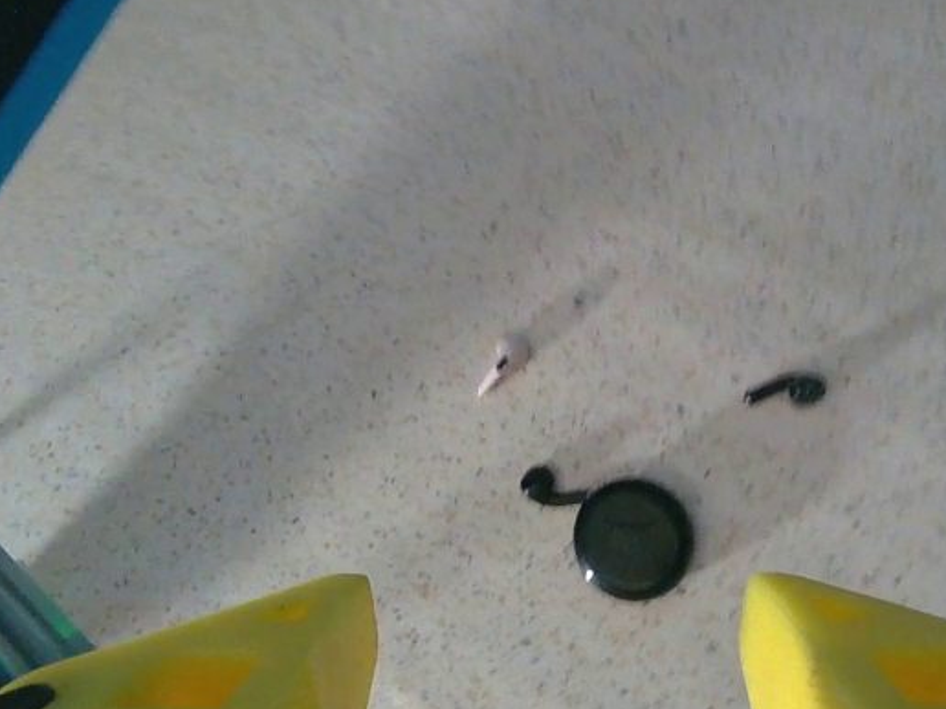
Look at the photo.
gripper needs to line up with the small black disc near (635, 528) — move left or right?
right
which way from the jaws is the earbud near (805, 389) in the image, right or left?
right
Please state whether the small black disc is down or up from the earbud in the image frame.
down
